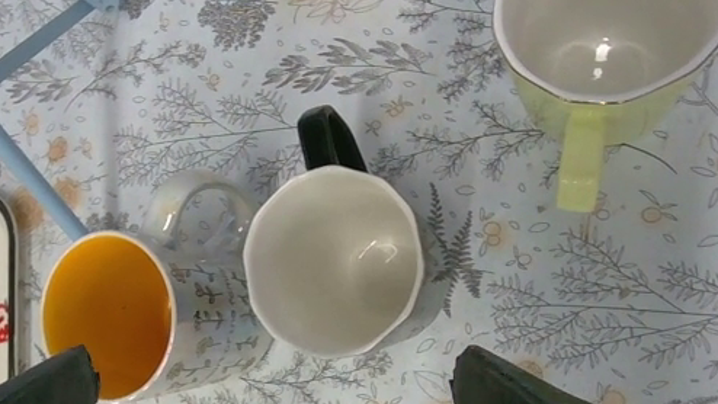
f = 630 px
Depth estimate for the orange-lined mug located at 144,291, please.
The camera is 37.9 cm from the orange-lined mug located at 144,291.
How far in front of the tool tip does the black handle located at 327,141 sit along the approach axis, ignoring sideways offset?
15.2 cm ahead.
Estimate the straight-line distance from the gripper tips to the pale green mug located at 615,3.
The fingertips are 30.3 cm from the pale green mug located at 615,3.
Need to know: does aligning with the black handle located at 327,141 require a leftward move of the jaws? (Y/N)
N
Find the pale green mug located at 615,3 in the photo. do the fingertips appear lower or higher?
In the photo, the fingertips appear lower than the pale green mug located at 615,3.
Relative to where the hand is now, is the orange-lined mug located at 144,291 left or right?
The orange-lined mug located at 144,291? left.
